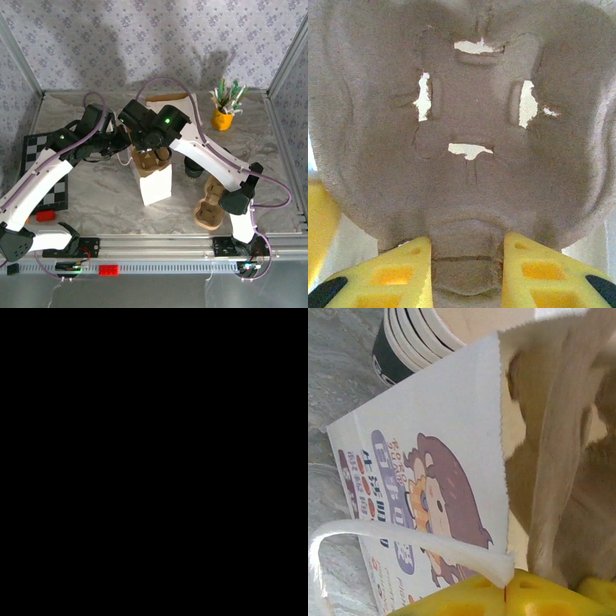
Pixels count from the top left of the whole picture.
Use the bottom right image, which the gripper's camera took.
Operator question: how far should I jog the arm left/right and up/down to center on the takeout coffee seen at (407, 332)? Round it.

3 in left; 3 in up

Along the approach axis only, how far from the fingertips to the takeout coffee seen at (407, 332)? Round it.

about 6 in

